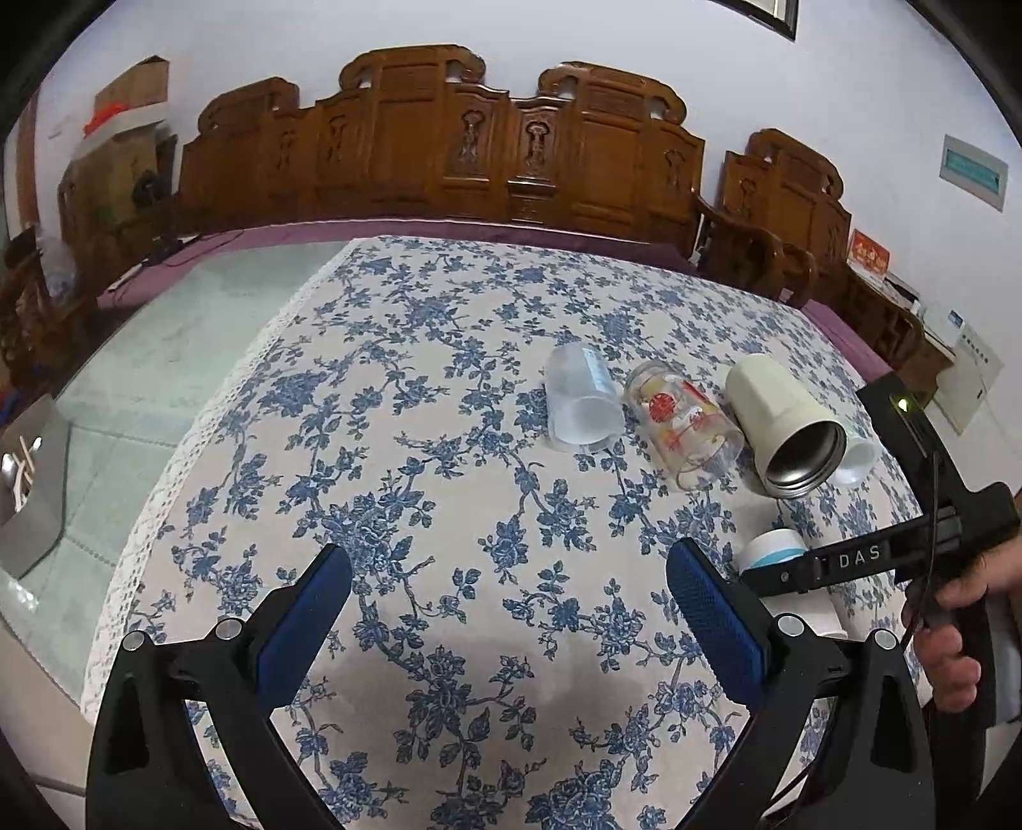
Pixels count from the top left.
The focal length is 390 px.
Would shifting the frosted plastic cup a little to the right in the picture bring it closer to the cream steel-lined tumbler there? yes
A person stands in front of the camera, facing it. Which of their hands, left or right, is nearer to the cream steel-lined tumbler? left
